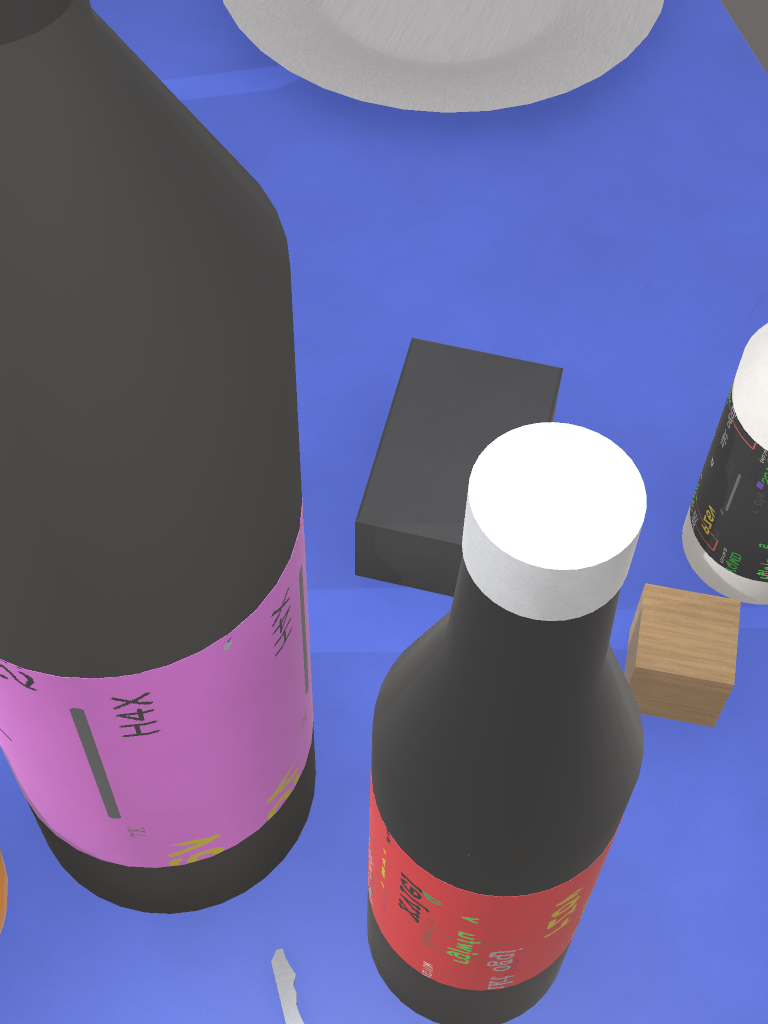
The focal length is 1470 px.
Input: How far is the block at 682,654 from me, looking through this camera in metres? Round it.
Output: 0.46 m or so.
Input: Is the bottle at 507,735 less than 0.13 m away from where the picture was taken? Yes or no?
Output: No.
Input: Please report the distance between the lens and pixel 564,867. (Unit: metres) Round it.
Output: Estimated at 0.32 m.
